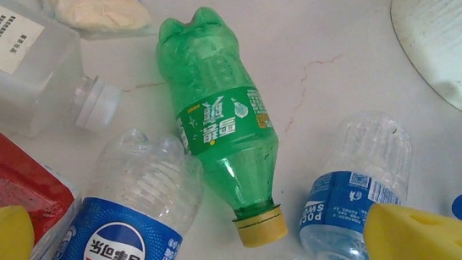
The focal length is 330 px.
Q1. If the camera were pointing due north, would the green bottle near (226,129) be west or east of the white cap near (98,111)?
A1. east

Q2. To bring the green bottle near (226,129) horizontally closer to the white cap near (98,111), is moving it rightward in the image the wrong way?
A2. yes

